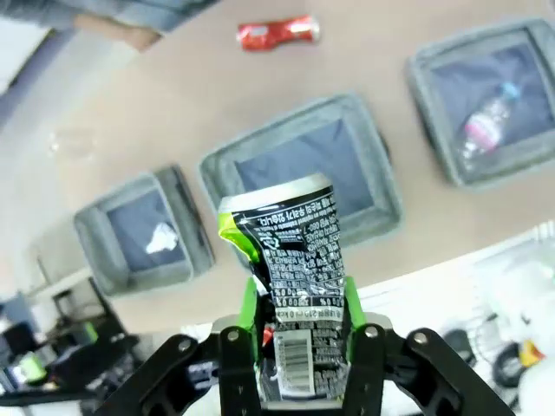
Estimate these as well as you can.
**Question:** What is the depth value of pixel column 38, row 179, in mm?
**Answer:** 1991 millimeters.

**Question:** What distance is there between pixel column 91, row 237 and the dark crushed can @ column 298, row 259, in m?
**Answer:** 0.701 meters.

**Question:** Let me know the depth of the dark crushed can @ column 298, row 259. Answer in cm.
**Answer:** 11.7 centimeters.

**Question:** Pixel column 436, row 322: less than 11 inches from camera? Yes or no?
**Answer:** No.

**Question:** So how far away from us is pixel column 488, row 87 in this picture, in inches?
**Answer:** 16.3 inches.

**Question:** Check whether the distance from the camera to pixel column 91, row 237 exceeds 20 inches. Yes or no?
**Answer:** Yes.

